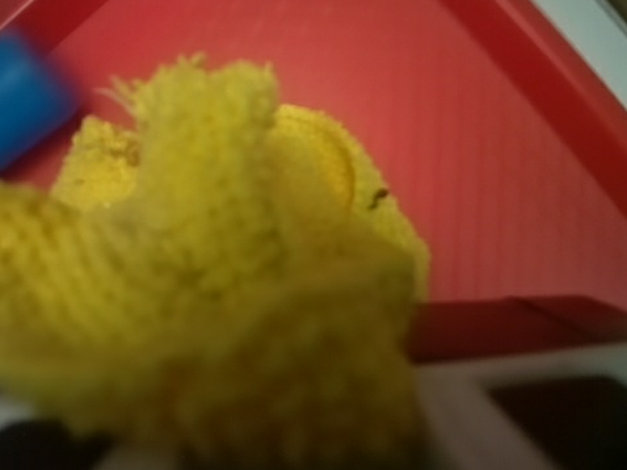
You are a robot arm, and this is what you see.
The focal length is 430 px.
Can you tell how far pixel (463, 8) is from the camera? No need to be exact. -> 158 mm.
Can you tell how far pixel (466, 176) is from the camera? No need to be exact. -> 163 mm.
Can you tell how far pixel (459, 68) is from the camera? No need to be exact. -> 161 mm.
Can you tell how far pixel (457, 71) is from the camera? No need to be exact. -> 161 mm.
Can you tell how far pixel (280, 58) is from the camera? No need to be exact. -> 155 mm.
